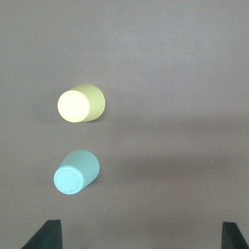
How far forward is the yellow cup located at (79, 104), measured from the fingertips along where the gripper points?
320 millimetres
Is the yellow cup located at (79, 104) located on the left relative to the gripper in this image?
yes
